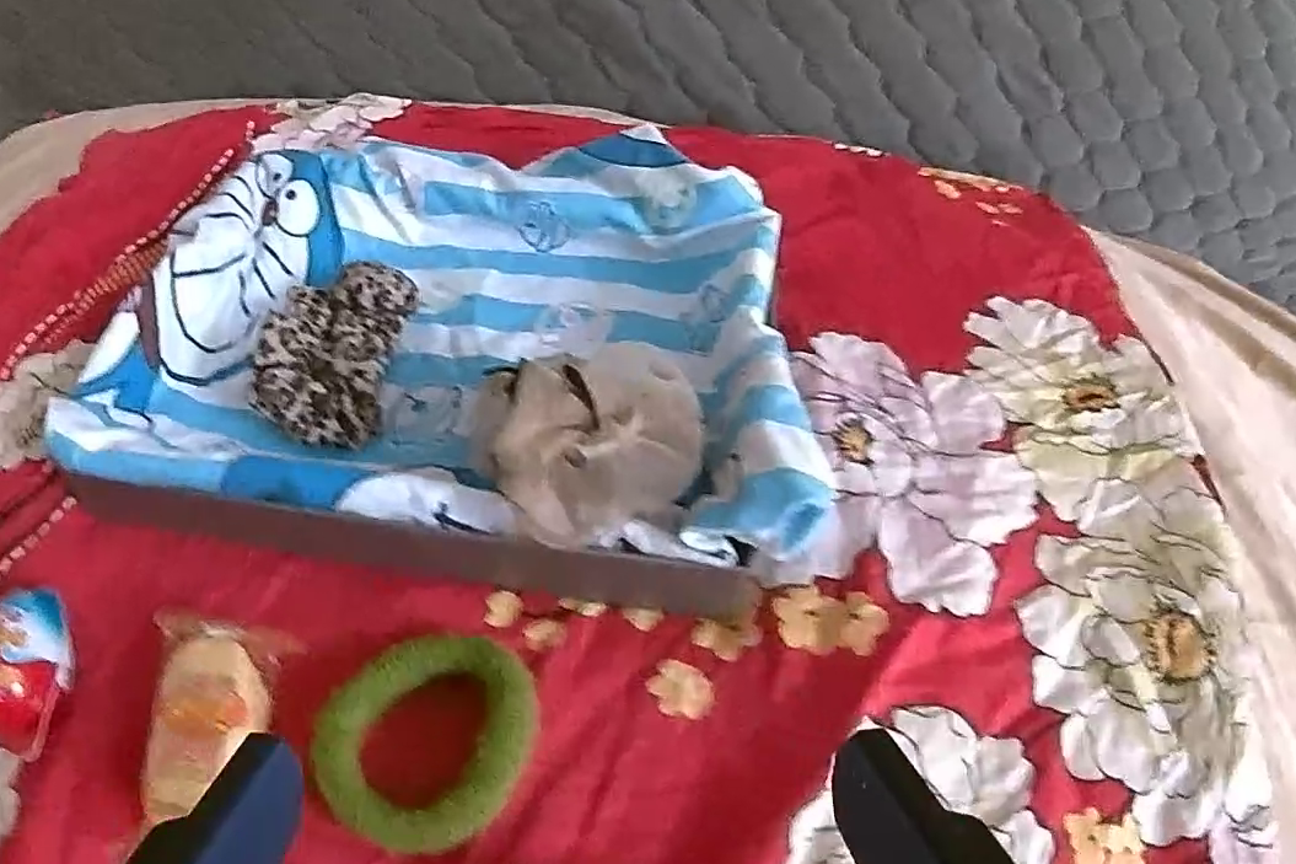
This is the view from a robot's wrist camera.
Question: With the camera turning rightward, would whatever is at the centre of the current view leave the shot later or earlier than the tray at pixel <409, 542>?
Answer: later

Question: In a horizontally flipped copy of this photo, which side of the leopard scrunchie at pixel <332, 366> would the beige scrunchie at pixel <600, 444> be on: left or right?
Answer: left

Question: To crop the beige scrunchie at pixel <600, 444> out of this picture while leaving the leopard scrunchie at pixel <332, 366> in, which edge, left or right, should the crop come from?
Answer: right

